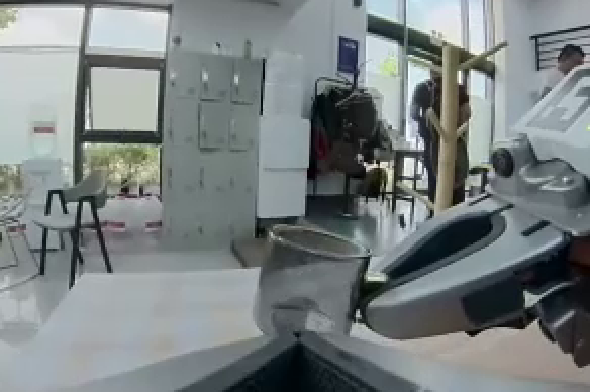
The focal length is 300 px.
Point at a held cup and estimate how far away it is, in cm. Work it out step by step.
Pixel: (306, 279)
Edges: (260, 272), (356, 296)
Size in pixels = √((356 - 260)² + (296 - 272)²) = 99 px
Physical size ≈ 4.9 cm
Distance = focal length · physical size / size in pixels = 300 · 4.9 / 99 = 14.8 cm
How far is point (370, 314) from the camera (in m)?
0.141
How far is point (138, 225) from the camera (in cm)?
277.4
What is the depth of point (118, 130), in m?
3.110
